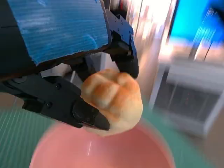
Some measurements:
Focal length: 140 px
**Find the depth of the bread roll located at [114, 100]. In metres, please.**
0.129 m

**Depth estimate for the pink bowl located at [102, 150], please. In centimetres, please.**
26.0 cm

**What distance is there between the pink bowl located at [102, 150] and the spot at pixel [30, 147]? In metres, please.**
0.153 m

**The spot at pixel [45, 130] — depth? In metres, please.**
0.327 m

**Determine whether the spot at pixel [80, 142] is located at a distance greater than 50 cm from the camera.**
No

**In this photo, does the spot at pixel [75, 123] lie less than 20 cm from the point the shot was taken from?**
Yes

